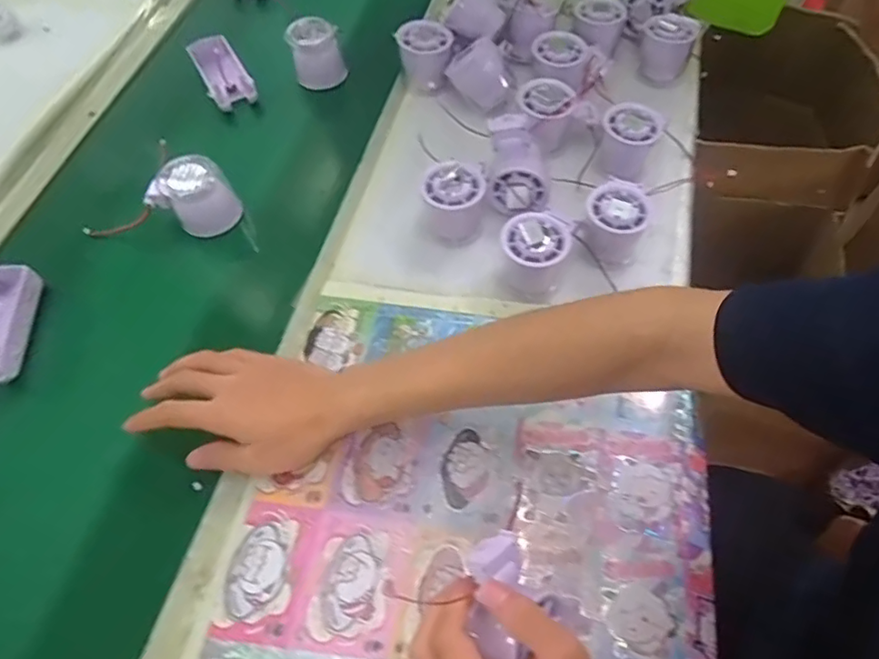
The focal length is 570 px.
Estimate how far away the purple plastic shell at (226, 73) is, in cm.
64.9
